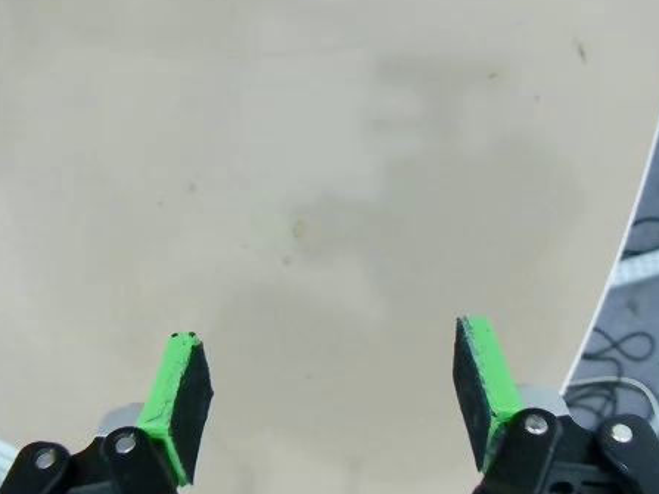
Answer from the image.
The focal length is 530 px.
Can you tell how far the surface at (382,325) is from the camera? about 36.6 centimeters
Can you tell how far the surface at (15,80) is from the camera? about 34.0 centimeters
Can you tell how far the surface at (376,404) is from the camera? about 38.1 centimeters
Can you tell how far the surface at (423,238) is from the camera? about 35.0 centimeters
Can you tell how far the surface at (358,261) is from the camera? about 35.6 centimeters
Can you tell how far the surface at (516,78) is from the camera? about 32.1 centimeters
